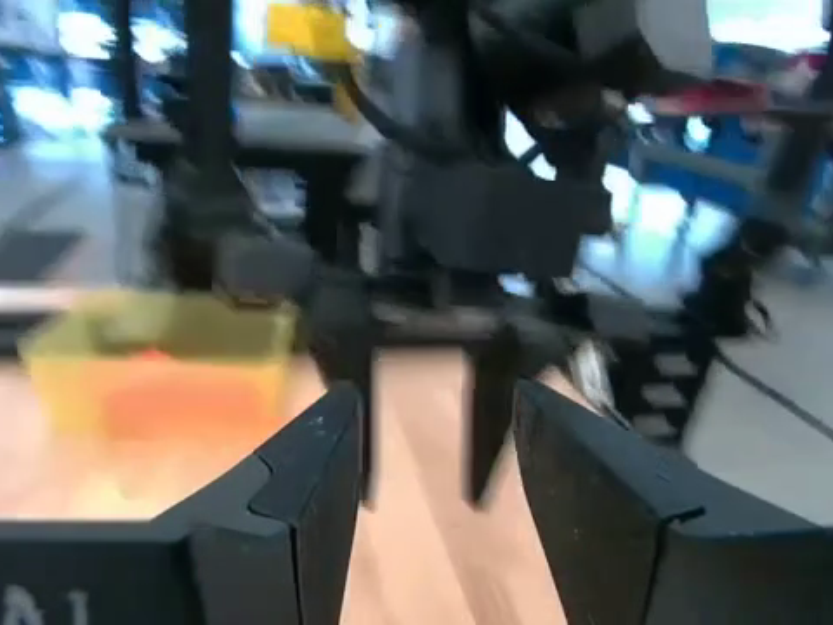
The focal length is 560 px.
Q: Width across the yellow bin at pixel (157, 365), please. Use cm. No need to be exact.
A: 18 centimeters
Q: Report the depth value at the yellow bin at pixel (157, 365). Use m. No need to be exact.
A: 0.40 meters
